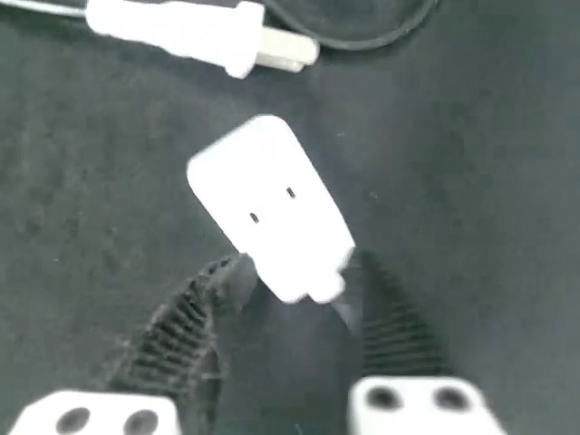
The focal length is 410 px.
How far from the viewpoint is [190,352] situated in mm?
92

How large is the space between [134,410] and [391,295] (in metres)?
0.07

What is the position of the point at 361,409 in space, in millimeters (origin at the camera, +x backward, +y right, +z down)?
(-75, 14, 36)

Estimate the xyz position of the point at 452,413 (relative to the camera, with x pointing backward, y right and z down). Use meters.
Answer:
(-0.074, 0.030, 0.036)

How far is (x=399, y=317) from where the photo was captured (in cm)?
10.1

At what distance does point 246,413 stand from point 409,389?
93 millimetres

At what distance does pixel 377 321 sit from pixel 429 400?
0.03 metres

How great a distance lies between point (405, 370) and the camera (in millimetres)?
86

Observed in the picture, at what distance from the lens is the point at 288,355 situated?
0.15 metres

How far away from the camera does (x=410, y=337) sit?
95 millimetres

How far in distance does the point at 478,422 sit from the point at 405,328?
26mm

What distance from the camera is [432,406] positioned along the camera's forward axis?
76 millimetres

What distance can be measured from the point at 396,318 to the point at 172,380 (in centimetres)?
5.3

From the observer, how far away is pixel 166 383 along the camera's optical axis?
0.275 feet

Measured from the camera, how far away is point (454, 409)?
7.7 centimetres

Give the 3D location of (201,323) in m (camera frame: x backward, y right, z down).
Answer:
(-0.100, -0.020, 0.027)

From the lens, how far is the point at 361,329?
9.8 centimetres
